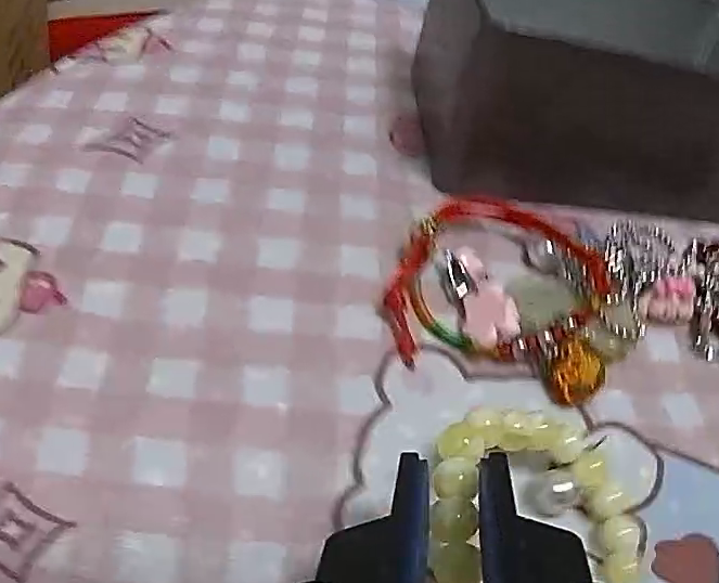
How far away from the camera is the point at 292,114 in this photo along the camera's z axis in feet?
0.82

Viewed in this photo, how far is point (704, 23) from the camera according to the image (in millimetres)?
272

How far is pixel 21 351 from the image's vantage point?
16.3 centimetres

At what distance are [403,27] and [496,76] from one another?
0.14 meters

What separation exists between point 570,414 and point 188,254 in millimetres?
119

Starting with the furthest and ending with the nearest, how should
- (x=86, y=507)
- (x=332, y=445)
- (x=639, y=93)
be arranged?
(x=639, y=93), (x=332, y=445), (x=86, y=507)

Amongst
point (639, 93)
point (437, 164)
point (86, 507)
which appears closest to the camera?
point (86, 507)

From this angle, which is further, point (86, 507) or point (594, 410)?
point (594, 410)

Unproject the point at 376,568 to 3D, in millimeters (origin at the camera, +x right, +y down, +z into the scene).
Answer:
(2, 39, 90)

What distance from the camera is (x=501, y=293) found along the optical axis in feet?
0.65

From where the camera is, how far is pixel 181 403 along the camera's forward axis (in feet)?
0.53

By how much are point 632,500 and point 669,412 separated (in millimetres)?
35

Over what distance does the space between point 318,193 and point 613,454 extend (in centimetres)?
12.4

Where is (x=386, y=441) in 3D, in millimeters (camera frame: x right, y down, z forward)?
(6, 37, 162)

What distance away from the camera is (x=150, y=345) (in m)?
0.17

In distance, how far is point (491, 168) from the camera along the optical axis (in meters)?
0.23

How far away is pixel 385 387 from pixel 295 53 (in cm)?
17.4

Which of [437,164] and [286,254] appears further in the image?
[437,164]

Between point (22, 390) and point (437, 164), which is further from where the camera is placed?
point (437, 164)

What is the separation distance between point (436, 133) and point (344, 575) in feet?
0.58

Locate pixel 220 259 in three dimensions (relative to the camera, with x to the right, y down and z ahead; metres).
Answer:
(-0.041, -0.010, 0.196)

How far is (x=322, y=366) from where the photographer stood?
6.90 inches

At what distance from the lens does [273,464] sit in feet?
0.51
